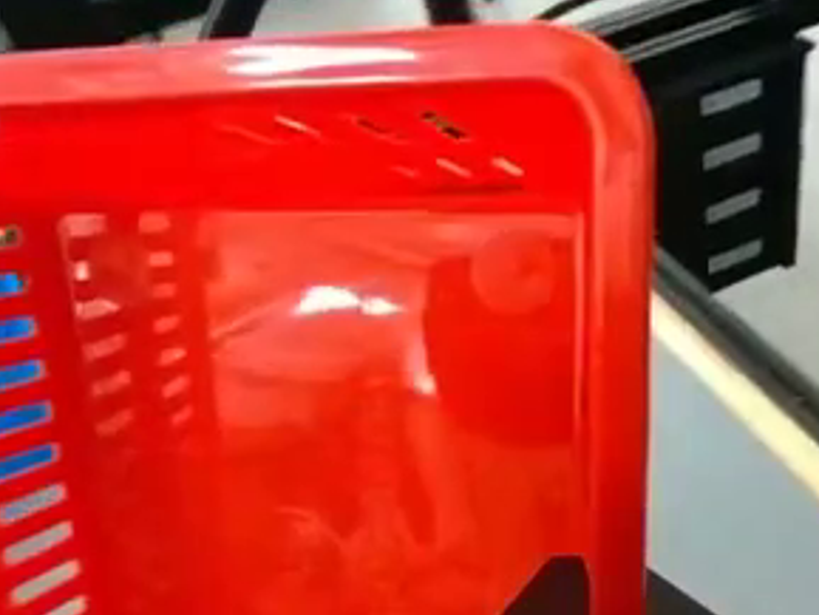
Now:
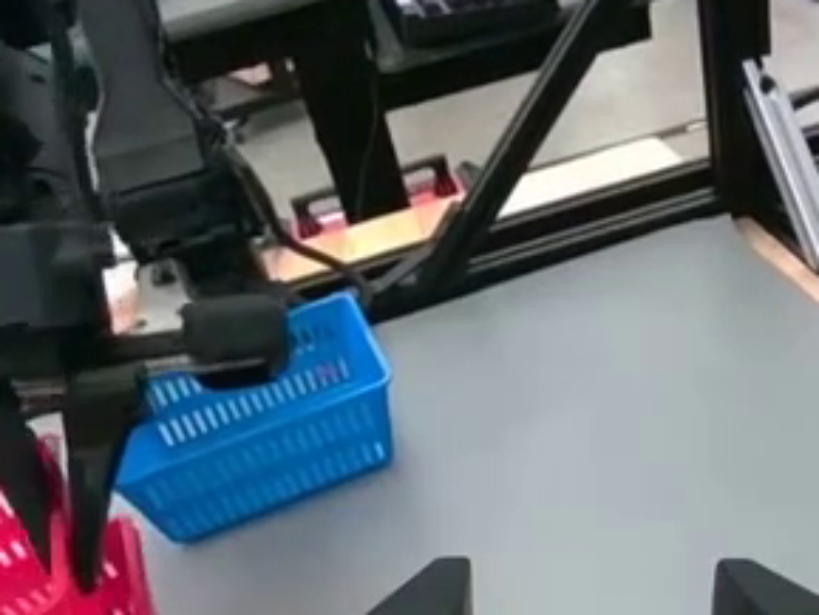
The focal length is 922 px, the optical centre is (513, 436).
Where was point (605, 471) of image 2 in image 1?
hidden
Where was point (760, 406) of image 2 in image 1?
hidden
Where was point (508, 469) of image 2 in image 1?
hidden
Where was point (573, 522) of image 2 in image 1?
hidden
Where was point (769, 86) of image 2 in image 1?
out of view
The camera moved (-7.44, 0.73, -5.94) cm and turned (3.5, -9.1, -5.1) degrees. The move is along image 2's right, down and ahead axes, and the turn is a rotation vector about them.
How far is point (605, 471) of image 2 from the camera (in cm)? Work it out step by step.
In image 1: hidden, so can't triangulate
Estimated depth ≈ 49.2 cm
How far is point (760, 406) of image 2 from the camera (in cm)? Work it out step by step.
In image 1: hidden, so can't triangulate
Estimated depth ≈ 50.7 cm
